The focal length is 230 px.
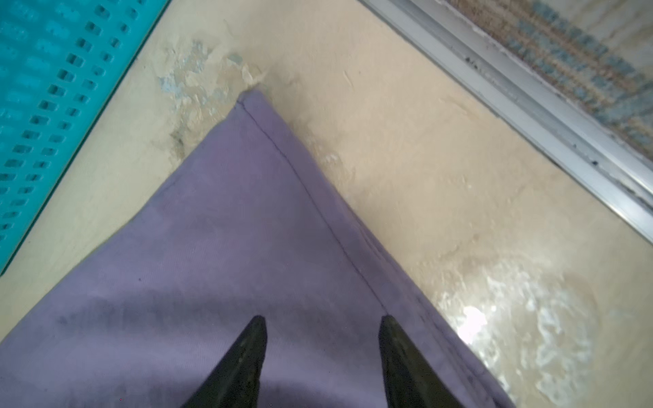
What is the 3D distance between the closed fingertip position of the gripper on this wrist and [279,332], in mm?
49

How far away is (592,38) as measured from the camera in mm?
125

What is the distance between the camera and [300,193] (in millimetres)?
135

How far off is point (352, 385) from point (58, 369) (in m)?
0.201

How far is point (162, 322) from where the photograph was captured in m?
0.142

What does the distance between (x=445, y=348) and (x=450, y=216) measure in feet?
0.207

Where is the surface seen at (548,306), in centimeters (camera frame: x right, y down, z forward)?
(11.1, 4.8, 11.2)

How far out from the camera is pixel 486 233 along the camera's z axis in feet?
0.391

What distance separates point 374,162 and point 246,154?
0.258 ft

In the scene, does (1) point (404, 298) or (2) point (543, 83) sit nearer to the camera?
(1) point (404, 298)

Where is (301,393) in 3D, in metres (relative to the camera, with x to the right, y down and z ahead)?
(-0.011, 0.099, 0.128)

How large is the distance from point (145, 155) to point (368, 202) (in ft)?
0.534

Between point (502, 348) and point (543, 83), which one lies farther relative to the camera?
point (543, 83)

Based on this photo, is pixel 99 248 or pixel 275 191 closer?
pixel 275 191

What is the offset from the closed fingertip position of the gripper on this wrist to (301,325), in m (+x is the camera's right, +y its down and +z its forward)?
(-0.013, 0.015, 0.036)

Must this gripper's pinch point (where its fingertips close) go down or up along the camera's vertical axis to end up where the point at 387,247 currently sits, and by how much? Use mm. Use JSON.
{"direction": "up", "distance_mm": 27}

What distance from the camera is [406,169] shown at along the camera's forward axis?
5.08 inches

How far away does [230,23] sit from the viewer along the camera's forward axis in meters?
0.157

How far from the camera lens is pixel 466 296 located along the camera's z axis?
4.71 inches

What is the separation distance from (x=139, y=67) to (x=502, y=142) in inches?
9.70

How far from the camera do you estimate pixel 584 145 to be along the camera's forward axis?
0.154 meters

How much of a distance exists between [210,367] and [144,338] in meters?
0.045

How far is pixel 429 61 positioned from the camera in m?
0.129

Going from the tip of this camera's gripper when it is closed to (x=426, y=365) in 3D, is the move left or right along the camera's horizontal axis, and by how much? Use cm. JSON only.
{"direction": "right", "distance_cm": 3.1}

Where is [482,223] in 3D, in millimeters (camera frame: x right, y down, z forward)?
(84, 10, 120)
